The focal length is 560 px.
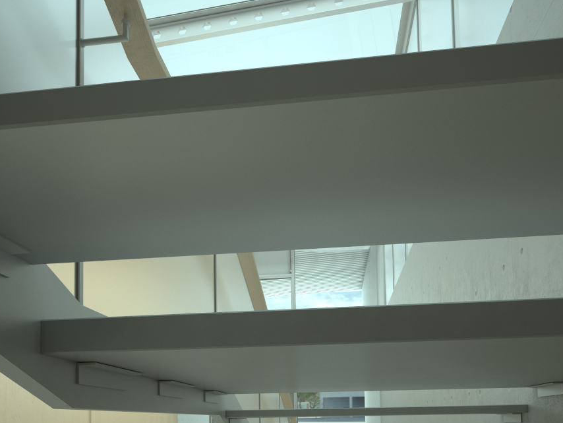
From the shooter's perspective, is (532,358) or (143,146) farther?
(532,358)

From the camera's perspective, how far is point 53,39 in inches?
56.0

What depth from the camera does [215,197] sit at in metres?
0.83

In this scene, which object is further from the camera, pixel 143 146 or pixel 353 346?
pixel 353 346

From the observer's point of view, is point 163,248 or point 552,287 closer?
point 163,248

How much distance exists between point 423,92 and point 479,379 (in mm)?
1663

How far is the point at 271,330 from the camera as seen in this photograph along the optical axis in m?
1.05

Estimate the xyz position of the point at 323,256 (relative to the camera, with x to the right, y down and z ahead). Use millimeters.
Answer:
(974, 1020, 13356)

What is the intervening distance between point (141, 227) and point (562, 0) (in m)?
2.30

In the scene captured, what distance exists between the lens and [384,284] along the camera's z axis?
1126 centimetres

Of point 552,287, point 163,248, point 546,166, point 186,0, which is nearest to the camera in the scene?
point 546,166

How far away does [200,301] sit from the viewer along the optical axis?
255cm

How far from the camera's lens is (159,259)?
201cm

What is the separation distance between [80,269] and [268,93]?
91cm

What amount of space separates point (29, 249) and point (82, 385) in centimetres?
39

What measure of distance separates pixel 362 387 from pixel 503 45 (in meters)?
1.99

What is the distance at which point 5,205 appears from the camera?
2.75ft

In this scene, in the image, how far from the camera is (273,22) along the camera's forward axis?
7.28 metres

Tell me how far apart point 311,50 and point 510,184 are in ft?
25.2

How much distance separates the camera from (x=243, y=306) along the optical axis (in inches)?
146

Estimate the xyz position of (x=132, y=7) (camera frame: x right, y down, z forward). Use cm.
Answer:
(-37, -47, 157)

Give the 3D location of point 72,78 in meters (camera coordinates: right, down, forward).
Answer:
(-0.50, -0.30, 1.49)

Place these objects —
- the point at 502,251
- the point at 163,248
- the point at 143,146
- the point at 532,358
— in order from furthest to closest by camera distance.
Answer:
the point at 502,251, the point at 532,358, the point at 163,248, the point at 143,146
